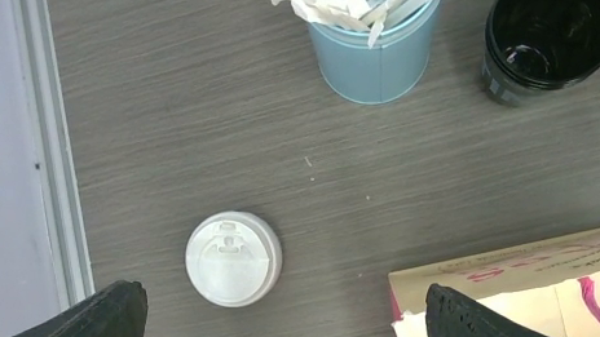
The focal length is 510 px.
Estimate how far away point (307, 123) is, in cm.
49.3
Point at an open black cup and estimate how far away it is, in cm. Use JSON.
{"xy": [551, 34], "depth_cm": 42.0}
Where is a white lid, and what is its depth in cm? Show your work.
Position in the image: (233, 260)
Edges: (199, 224), (266, 292)
Size in pixels = sqrt((266 - 199)^2 + (292 - 224)^2) = 95 px
True size: about 8.9 cm
Depth = focal length * true size / size in pixels = 510 * 8.9 / 95 = 47.8 cm
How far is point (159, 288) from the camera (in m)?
0.509
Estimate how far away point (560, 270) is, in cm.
22.0
